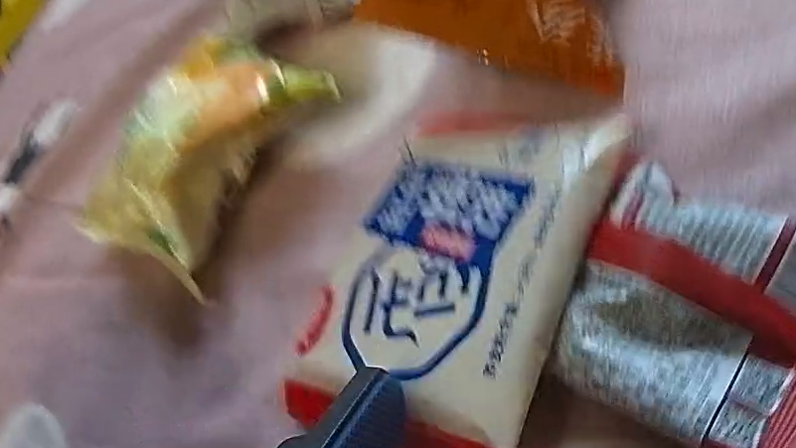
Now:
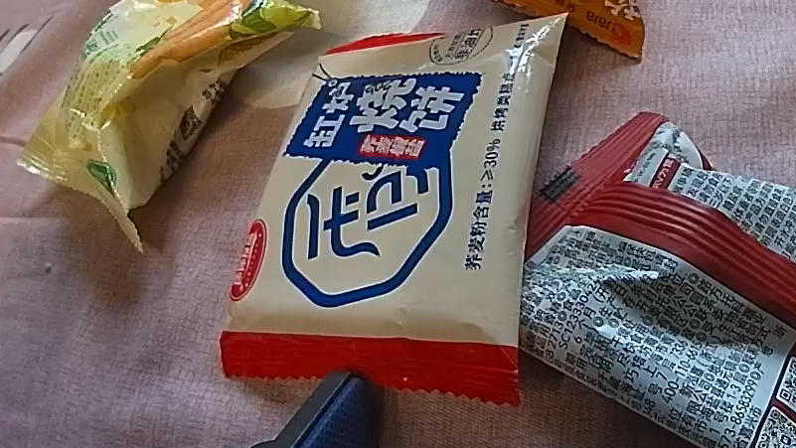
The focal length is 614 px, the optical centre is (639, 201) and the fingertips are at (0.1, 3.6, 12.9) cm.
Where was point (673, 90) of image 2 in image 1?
[649, 125]
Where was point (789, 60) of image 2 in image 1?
[755, 85]
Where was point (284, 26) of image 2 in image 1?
[306, 98]
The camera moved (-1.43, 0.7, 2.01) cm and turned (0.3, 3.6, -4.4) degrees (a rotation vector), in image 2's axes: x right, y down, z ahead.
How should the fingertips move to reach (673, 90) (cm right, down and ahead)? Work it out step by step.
Same point in image 1: (649, 125)
Lens distortion: small
Corrected for the turn = (649, 125) rotated by (-0.3, -3.6, 4.4) degrees = (616, 128)
Shift in x = 616 - 673 = -57 px
Pixels from centre = 616 - 639 = -23 px
Depth = (focal length * move right - pixels from centre * move ahead) / shift = (614 * (-1.43) - (-23) * 2.01) / (-57) = (-878.02 - (-46.23)) / (-57) = -831.79 / (-57) = 14.6 cm
Right of the camera = (x - centre x) * depth / focal length = (673 - 639) * 14.6 / 614 = 0.8 cm
Down from the camera = (y - centre y) * depth / focal length = (90 - 201) * 14.6 / 614 = -2.6 cm
Offset = (right, down, depth) - fingertips = (0.8, -2.6, 14.6) - (0.1, 3.6, 12.9) = (0.7, -6.2, 1.7) cm
Between the fingers? no
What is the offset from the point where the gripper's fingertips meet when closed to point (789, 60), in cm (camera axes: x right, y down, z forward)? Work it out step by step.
Same point in image 1: (755, 85)
Lens distortion: small
Corrected for the turn = (755, 85) rotated by (-0.3, -3.6, 4.4) degrees = (724, 97)
Shift in x = 724 - 789 = -65 px
Pixels from centre = 724 - 639 = 85 px
Depth = (focal length * move right - pixels from centre * move ahead) / shift = (614 * (-1.43) - 85 * 2.01) / (-65) = (-878.02 - 170.85) / (-65) = -1048.87 / (-65) = 16.1 cm
Right of the camera ~ 4.1 cm
Down from the camera ~ -3.9 cm
Offset = (right, down, depth) - fingertips = (4.1, -3.9, 16.1) - (0.1, 3.6, 12.9) = (4.0, -7.5, 3.2) cm
Between the fingers? no
